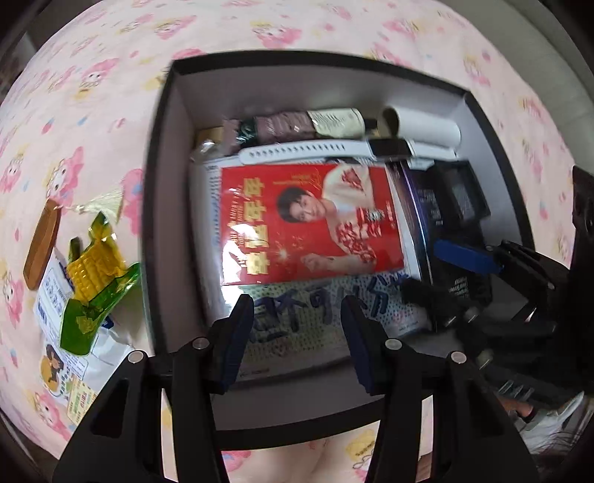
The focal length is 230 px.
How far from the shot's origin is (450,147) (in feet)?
0.67

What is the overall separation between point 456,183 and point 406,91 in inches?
4.01

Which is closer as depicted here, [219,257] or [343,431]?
[343,431]

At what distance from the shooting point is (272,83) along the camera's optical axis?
0.15 meters

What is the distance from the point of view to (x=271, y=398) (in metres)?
0.12

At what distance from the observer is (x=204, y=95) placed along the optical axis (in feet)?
0.48

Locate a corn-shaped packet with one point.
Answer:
(97, 275)

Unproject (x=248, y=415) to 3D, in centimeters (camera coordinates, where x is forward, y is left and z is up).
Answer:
(9.4, 2.5, -9.3)

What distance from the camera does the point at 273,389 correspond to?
13.1cm

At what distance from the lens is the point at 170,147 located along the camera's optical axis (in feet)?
0.40

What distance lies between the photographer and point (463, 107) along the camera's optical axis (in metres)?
0.17

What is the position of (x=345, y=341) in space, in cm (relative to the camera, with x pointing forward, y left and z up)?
(15.4, -3.7, -7.2)

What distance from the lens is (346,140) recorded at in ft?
0.59

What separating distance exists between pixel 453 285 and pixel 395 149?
0.451 ft

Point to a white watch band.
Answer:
(308, 152)

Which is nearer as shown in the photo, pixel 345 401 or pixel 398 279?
pixel 345 401

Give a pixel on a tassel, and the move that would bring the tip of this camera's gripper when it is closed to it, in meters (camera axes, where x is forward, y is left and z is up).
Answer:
(110, 203), offset (0.037, 0.181, 0.073)

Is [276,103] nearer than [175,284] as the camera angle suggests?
No

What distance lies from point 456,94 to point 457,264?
0.19m

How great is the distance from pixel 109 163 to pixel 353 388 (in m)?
0.30

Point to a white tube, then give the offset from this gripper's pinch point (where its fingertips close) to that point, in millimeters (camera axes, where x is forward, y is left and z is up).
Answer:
(423, 128), offset (56, -132, 152)
